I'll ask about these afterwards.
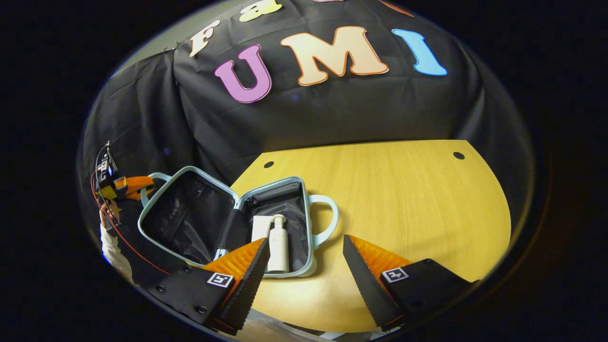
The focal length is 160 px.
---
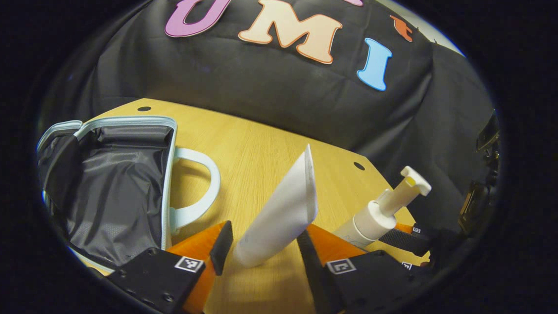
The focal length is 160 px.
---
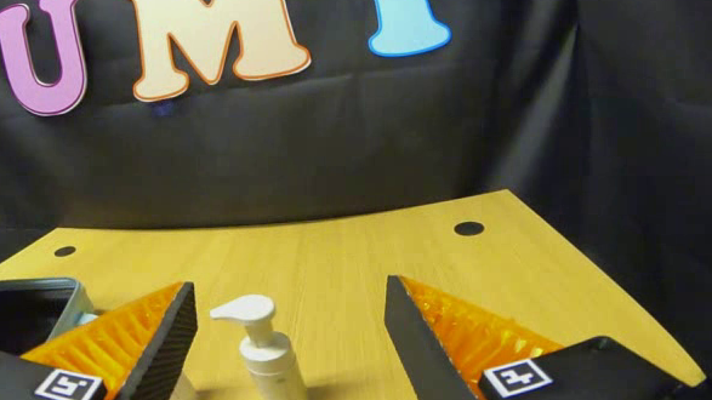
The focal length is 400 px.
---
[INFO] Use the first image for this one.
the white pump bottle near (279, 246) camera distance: 0.297 meters.
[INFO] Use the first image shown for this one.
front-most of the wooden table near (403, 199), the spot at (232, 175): The wooden table near (403, 199).
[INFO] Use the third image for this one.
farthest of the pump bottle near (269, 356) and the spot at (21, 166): The spot at (21, 166).
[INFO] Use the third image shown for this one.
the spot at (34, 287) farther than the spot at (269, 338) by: 0.111 meters.
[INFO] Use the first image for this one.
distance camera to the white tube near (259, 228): 0.383 meters.
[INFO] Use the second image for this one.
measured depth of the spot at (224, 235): 0.108 meters.
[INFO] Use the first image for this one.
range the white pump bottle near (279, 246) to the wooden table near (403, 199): 0.348 meters.
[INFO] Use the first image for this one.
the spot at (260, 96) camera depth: 0.615 meters.
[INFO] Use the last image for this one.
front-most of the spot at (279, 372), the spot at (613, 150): The spot at (279, 372).
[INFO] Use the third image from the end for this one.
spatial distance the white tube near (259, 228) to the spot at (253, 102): 0.647 meters.
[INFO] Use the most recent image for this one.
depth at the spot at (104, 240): 0.772 meters.
